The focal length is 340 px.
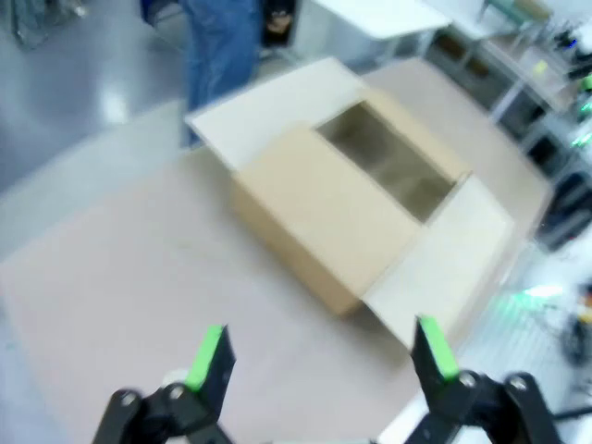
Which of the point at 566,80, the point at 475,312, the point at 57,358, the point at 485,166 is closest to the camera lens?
the point at 57,358

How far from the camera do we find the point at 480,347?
0.669m

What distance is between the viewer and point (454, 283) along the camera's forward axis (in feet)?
1.536

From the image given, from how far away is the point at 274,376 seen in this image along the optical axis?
442 mm

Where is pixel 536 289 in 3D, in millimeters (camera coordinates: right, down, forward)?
(647, 169, 727)

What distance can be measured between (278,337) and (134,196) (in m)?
0.333

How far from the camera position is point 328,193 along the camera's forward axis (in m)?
0.445

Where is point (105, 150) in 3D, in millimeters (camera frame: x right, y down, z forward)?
(-986, -398, 1521)

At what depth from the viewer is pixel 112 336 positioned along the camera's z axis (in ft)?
1.362

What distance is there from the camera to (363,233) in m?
0.431

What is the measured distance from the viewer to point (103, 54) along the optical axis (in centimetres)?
187.0

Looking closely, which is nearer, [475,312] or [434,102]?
[475,312]

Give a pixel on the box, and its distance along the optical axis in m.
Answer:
(314, 213), 0.440 m

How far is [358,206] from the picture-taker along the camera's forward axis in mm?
439

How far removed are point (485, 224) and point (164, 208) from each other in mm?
557

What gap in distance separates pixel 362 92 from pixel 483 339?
61.3 cm

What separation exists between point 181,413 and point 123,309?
0.421 metres

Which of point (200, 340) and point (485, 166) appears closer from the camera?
point (200, 340)
